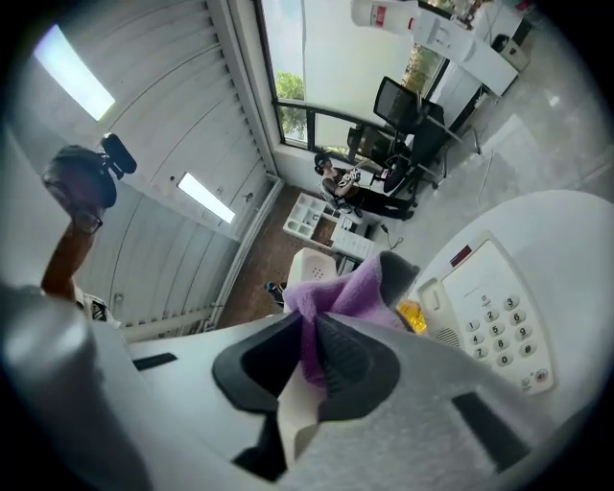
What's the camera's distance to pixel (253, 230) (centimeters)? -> 325
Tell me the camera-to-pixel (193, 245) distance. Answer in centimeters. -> 211
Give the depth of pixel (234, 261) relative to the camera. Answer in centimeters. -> 300
